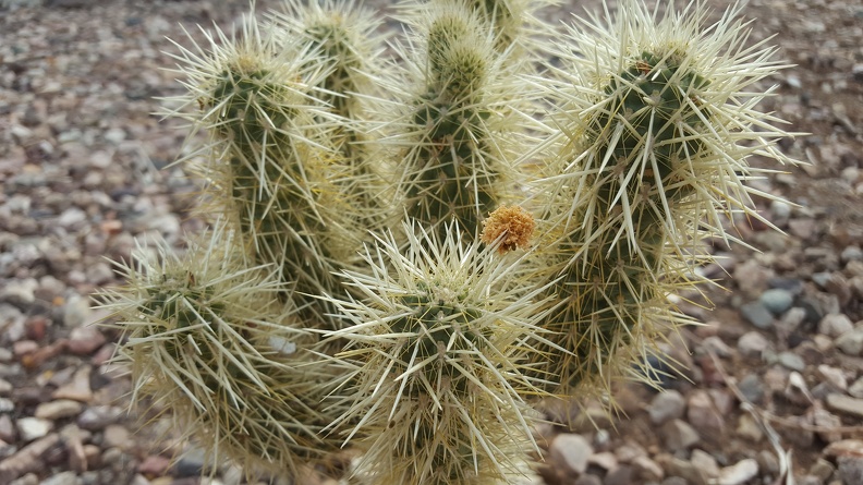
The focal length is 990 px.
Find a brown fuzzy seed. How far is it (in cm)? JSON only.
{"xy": [509, 228], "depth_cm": 39.3}
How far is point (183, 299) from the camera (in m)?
0.416
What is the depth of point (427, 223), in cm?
46.6
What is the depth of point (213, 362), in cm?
42.9
